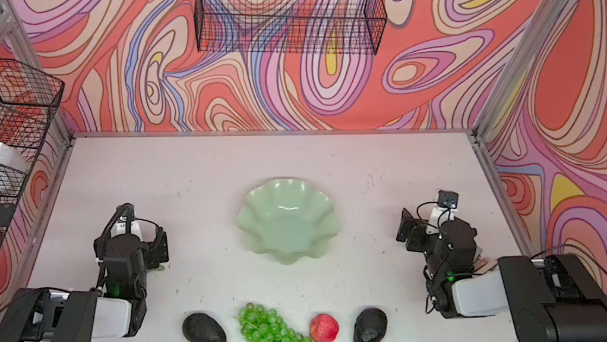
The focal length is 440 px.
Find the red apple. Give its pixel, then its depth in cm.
(323, 328), 83.4 cm
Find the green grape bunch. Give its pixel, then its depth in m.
(262, 325), 0.828 m
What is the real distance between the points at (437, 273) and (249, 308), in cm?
36.2
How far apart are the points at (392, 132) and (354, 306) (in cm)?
57.9
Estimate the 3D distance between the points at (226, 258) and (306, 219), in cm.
21.4
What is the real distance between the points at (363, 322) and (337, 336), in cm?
5.8
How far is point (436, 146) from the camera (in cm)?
125.0
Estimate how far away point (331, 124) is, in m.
1.269
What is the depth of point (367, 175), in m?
1.148
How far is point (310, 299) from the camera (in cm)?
92.7
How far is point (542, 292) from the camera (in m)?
0.515
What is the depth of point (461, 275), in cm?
77.4
